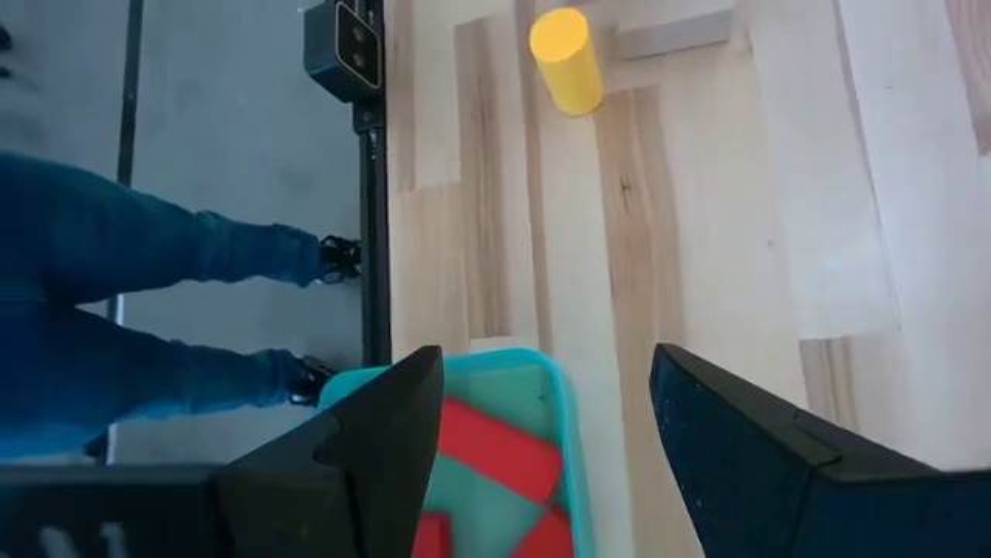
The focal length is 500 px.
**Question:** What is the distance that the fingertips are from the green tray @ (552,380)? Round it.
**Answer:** Close to 0.18 m.

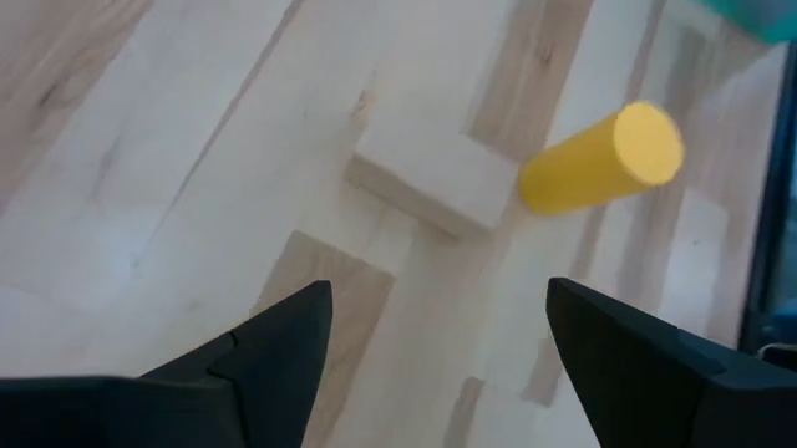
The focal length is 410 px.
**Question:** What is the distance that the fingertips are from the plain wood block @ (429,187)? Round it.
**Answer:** Close to 0.05 m.

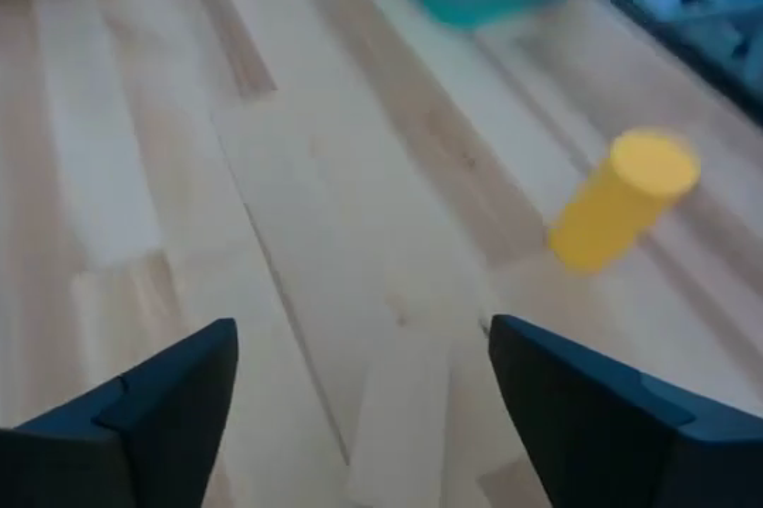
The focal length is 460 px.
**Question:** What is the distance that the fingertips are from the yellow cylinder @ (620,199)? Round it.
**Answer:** Close to 0.12 m.

